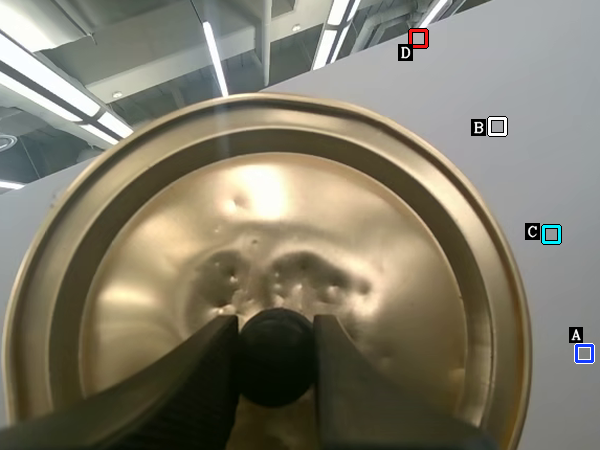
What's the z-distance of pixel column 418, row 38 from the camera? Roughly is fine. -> 23 centimetres
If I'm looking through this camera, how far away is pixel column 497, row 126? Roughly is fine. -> 22 centimetres
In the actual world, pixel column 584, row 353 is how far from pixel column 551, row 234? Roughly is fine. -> 6 centimetres
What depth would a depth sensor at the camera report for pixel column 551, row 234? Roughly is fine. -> 21 centimetres
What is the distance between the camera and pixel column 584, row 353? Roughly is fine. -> 20 centimetres
